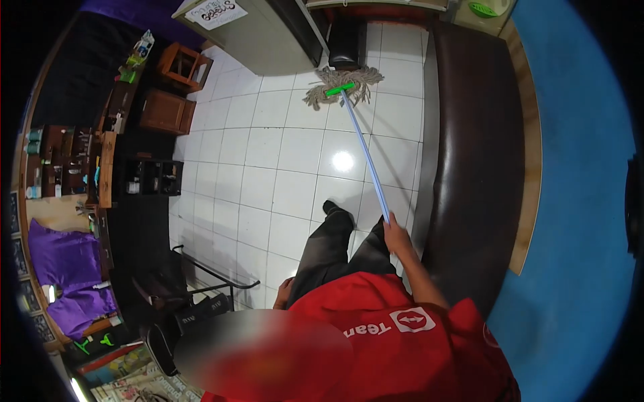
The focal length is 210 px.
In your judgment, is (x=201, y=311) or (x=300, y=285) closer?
(x=300, y=285)

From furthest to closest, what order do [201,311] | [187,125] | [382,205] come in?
1. [187,125]
2. [201,311]
3. [382,205]

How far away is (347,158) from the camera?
49.87 inches

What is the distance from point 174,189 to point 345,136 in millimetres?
1709

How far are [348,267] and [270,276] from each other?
3.674ft

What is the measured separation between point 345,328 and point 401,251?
261 mm

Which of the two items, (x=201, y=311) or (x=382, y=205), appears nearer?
(x=382, y=205)

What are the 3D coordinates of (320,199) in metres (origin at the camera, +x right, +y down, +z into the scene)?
(-0.042, -0.043, 1.316)

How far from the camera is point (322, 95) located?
49.69 inches

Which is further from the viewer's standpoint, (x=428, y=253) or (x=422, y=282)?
(x=428, y=253)

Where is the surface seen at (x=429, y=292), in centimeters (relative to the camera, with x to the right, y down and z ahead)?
(21.7, 18.3, 36.9)

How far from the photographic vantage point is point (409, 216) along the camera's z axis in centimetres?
117.3

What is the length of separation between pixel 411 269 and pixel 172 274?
1.822 meters

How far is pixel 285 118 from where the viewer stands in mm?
1368

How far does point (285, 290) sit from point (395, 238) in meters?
0.362

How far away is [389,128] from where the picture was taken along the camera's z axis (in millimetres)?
1161

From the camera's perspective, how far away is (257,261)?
1517 mm

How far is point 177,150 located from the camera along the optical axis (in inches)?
70.45

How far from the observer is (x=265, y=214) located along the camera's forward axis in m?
1.459

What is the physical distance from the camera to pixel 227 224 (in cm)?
159.3

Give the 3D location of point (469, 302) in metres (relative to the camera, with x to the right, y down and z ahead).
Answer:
(0.250, 0.169, 0.268)

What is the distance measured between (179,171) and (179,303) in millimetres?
1405

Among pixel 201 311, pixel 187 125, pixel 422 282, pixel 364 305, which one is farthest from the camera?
pixel 187 125
